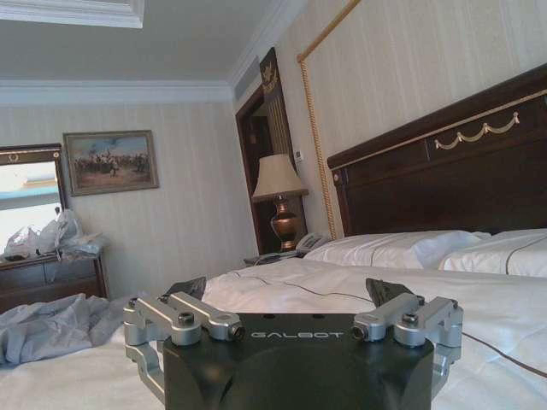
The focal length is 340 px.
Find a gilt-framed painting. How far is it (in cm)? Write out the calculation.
Location: (113, 161)
Edge pixels: (108, 131), (114, 192)
Span in the image = sqrt((114 - 108)^2 + (192 - 131)^2) = 61 px
Actual span ≈ 61.1 cm
Depth = focal length * actual span / span in the image = 340 * 61.1 / 61 = 340.6 cm
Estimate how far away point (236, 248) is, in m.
3.693
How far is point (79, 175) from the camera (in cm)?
318.9
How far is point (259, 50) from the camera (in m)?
3.034
